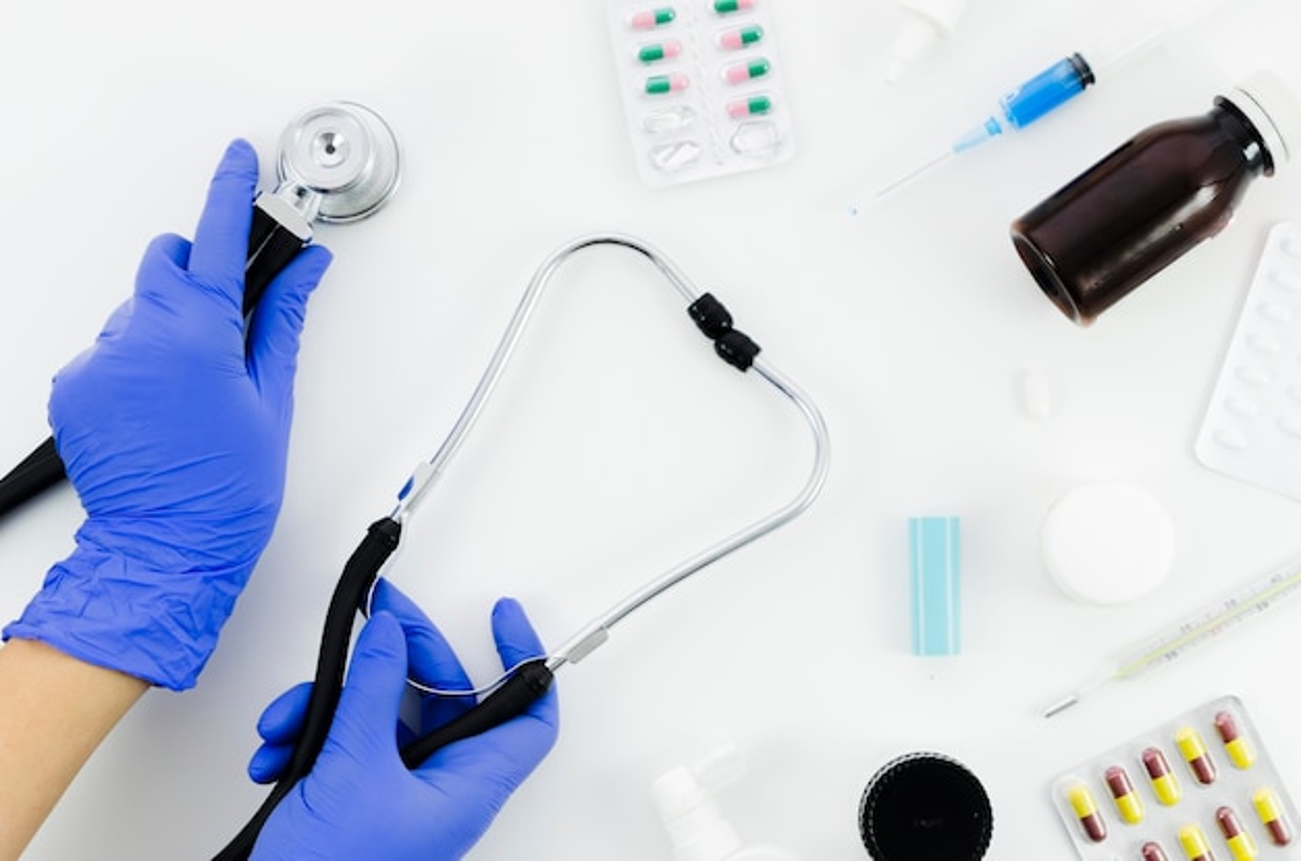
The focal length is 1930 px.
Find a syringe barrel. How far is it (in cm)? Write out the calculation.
Location: (1046, 90)
Endpoints: (1004, 117), (1087, 65)
Size in the image = sqrt((1087 - 1004)^2 + (117 - 65)^2) = 98 px
Actual size ≈ 3.4 cm
Distance = focal length * actual size / size in the image = 1930 * 3.4 / 98 = 67.0 cm
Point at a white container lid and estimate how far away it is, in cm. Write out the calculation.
Location: (1108, 543)
Endpoints: (1042, 545), (1173, 539)
Size in the image = sqrt((1173 - 1042)^2 + (545 - 539)^2) = 131 px
Actual size ≈ 4.4 cm
Distance = focal length * actual size / size in the image = 1930 * 4.4 / 131 = 64.8 cm
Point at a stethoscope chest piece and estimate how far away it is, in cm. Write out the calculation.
Location: (341, 161)
Endpoints: (294, 121), (387, 200)
Size in the image = sqrt((387 - 294)^2 + (200 - 121)^2) = 122 px
Actual size ≈ 4.2 cm
Distance = focal length * actual size / size in the image = 1930 * 4.2 / 122 = 66.4 cm
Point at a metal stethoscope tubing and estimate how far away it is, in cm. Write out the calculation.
Location: (686, 566)
Endpoints: (503, 337), (740, 545)
Size in the image = sqrt((740 - 503)^2 + (545 - 337)^2) = 315 px
Actual size ≈ 10.4 cm
Distance = focal length * actual size / size in the image = 1930 * 10.4 / 315 = 63.7 cm
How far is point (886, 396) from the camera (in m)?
0.668
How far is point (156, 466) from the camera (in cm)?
63.8
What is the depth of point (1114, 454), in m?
0.665
